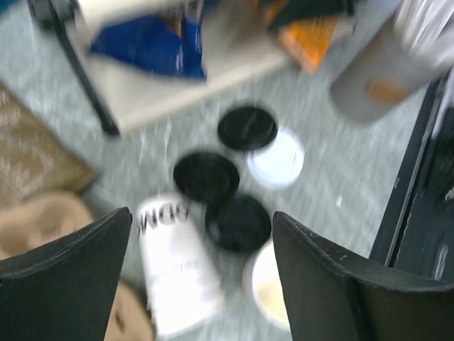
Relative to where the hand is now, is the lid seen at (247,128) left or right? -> right
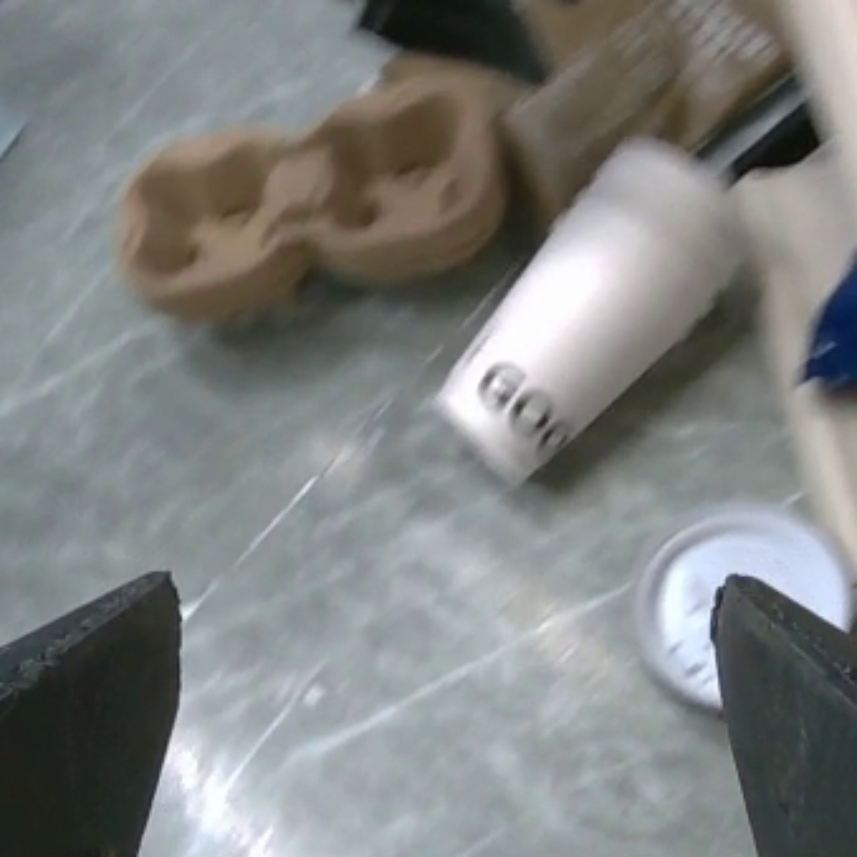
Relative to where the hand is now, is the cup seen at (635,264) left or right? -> right
